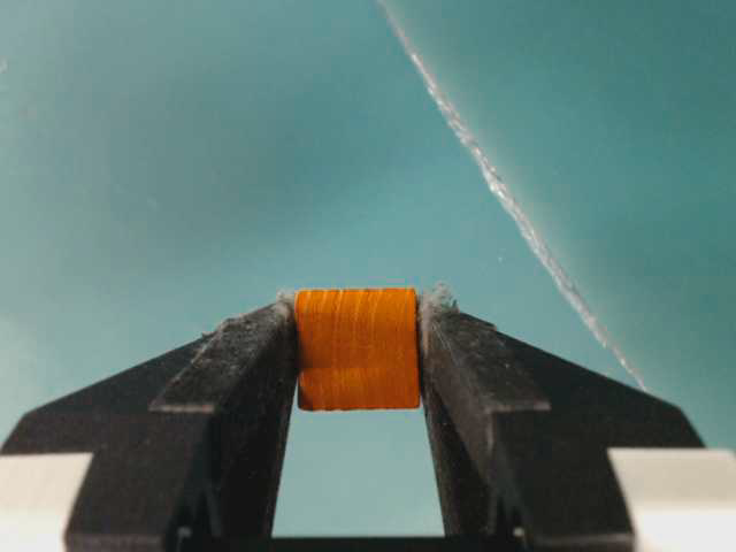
How long would a straight line from the spot at pixel (338, 391) to the orange block at (358, 349) be?
0.009m
How long would a straight line from the spot at pixel (78, 116) to the spot at pixel (198, 474) be?
a. 0.171m b. 0.251m
b. 0.251m
How long would a straight line from the spot at pixel (377, 315) to the spot at pixel (671, 76) be?
a. 1.014m b. 0.221m c. 0.473m
b. 0.221m
How long would a straight line from the spot at pixel (398, 174) to the spot at pixel (131, 18) be?
a. 0.125m b. 0.057m
a. 0.125m
Give the depth of the orange block at (358, 349) relative to the camera.
a. 0.042m b. 0.137m c. 0.093m d. 0.063m
b. 0.137m
Find the distance between the spot at pixel (131, 18) and the camera.
a. 0.302m b. 0.178m
a. 0.302m
Compute the depth of the spot at pixel (377, 315) in camera coordinates.
a. 0.138m b. 0.091m
a. 0.138m
